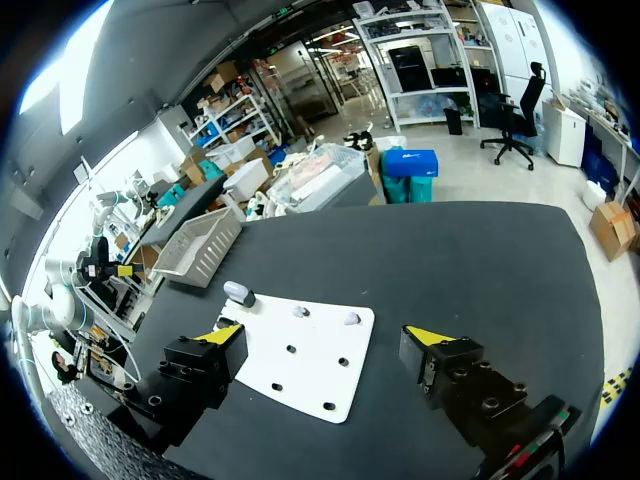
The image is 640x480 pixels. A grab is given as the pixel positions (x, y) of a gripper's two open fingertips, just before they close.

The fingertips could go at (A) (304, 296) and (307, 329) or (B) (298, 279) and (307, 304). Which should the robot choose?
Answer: A

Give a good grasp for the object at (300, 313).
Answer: [[287, 319], [317, 306]]

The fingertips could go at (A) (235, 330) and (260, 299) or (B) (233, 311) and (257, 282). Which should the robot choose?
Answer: B

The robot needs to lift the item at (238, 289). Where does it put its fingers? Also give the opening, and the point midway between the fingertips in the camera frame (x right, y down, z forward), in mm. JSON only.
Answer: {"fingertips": [[235, 307], [245, 285]], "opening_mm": 46, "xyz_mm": [-149, 80, 348]}

